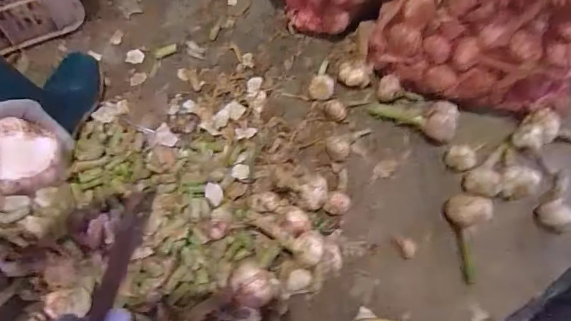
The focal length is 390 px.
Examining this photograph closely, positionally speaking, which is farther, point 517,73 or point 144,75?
point 144,75

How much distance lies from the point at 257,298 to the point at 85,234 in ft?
0.859

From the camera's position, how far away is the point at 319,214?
0.626 metres

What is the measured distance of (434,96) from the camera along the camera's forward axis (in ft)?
2.289

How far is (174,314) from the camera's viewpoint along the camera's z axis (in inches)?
21.44

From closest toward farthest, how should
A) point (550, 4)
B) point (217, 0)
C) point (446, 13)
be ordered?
point (550, 4), point (446, 13), point (217, 0)

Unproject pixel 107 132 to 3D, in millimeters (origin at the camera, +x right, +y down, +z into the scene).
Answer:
(-294, -47, 632)

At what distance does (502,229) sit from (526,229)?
0.114ft

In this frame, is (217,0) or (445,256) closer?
(445,256)

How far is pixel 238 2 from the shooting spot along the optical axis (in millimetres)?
784

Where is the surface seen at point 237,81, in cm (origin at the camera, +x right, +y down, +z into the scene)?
(-9.0, -14.6, 70.9)

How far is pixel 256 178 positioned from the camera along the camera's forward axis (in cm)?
62.4

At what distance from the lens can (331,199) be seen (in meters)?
0.609

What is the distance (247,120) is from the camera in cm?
67.2

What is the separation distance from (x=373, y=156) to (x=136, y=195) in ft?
1.286

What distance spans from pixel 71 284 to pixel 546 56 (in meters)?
0.770

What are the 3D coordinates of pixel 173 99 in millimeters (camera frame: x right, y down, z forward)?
(-199, -108, 679)

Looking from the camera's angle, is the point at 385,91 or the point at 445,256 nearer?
the point at 445,256

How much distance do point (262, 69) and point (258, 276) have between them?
37.8cm

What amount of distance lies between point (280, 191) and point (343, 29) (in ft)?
1.121

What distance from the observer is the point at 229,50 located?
72.8cm

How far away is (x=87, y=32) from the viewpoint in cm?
71.9

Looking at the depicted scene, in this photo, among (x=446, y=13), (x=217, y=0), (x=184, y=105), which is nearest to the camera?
(x=446, y=13)
